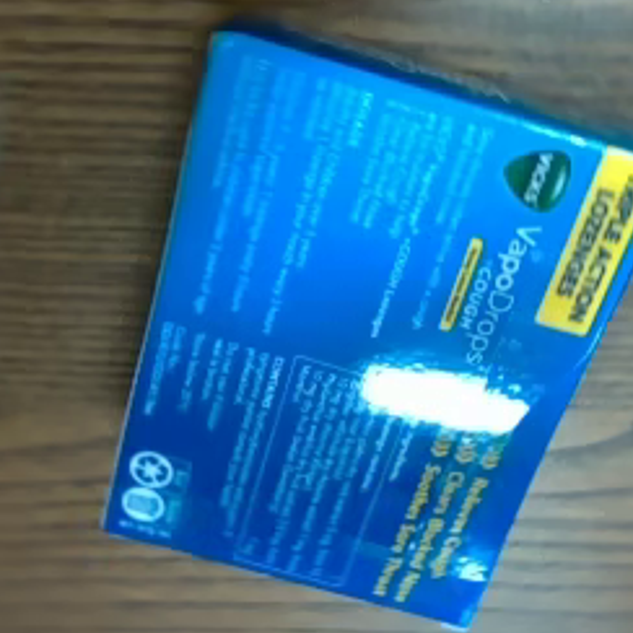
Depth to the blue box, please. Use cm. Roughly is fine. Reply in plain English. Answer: Estimated at 15 cm.
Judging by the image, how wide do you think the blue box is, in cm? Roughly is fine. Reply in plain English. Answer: I'd estimate 8 cm.
